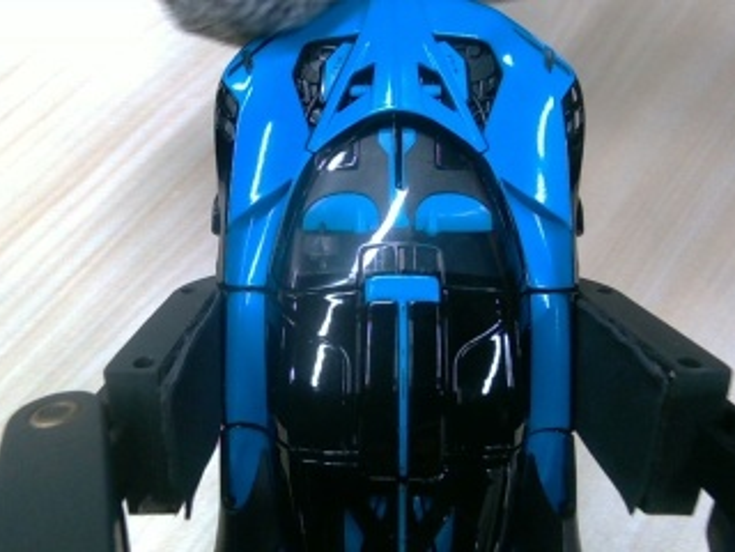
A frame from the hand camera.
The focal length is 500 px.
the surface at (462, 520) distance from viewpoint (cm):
7
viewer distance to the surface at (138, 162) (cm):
17
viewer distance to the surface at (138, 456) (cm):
6
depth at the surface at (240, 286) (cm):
8
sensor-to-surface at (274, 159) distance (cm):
8
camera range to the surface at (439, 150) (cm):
8
